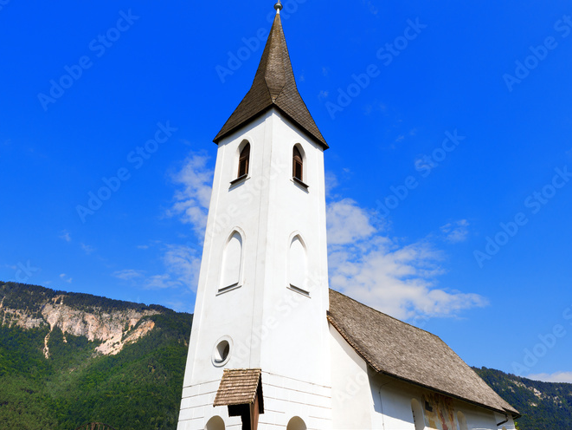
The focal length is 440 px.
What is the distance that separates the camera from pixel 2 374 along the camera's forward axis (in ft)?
220

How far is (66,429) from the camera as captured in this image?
51.5 meters

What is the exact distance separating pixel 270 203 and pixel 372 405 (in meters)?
7.75

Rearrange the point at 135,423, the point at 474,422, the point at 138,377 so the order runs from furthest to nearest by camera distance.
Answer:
the point at 138,377 > the point at 135,423 > the point at 474,422

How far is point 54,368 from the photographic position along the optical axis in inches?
3119

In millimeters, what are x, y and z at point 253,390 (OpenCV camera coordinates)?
(-810, 4634, 11940)

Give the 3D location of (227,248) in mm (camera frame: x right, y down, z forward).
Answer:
(-2227, 1290, 17446)

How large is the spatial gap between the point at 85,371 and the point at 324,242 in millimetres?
71782

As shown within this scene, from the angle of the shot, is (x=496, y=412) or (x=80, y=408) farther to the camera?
(x=80, y=408)

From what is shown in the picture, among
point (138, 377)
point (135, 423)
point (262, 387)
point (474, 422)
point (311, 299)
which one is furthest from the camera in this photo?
point (138, 377)

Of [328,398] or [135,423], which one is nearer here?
[328,398]

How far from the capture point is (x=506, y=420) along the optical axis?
884 inches

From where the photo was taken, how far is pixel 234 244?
56.6 feet

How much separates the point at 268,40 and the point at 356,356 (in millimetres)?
17367

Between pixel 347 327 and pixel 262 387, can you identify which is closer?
pixel 262 387

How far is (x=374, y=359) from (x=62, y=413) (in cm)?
5402

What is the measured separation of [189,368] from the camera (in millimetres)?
15728

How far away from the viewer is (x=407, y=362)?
17561mm

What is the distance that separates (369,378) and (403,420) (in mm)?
2346

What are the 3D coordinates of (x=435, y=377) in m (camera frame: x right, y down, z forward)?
(6.30, 6.79, 18.34)

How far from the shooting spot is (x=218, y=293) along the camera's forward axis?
16.4 meters

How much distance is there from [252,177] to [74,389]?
6128 centimetres

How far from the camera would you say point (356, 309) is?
2083cm
